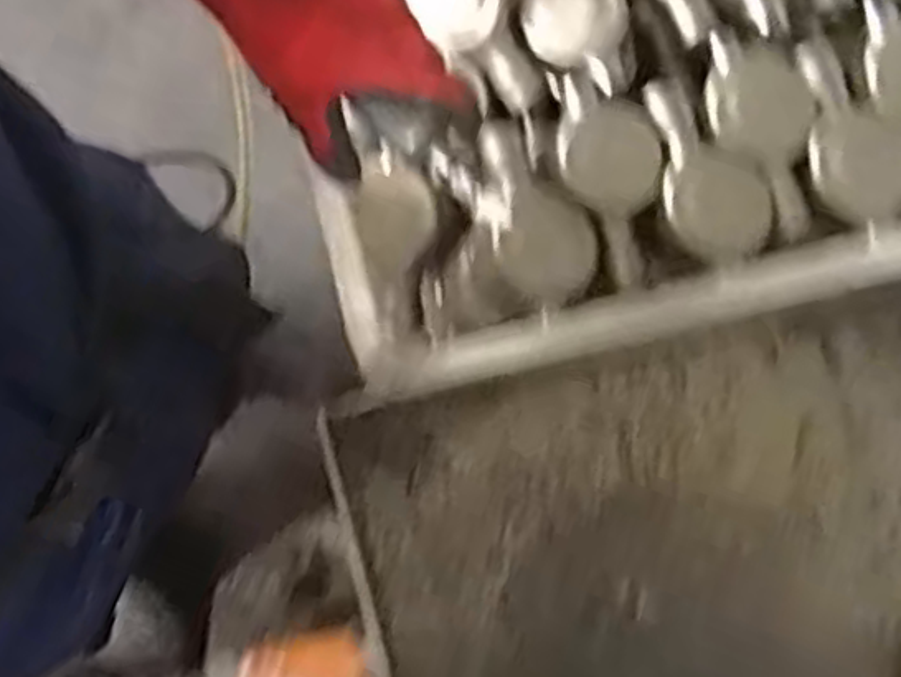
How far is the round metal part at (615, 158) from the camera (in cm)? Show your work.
Edges: (608, 99), (609, 214)
Actual span ≈ 8.1 cm
Span in pixels = √((609 − 608)² + (214 − 99)²) = 115 px
Focal length ≈ 1070 px
Distance = focal length × actual span ÷ span in pixels = 1070 × 8.1 ÷ 115 = 75.4 cm
